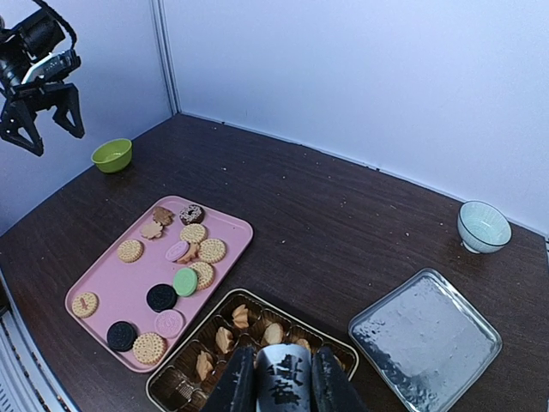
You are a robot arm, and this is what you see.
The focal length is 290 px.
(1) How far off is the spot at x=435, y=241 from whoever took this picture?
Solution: about 47.7 cm
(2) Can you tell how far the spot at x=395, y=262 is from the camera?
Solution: about 44.8 cm
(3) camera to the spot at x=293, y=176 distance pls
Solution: about 62.6 cm
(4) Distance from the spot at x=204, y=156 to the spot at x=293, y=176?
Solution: about 23.3 cm
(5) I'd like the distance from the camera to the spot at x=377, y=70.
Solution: about 52.9 cm
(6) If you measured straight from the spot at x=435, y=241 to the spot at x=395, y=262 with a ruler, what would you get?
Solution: about 10.1 cm
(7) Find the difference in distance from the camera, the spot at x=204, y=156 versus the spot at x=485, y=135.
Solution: about 22.7 cm
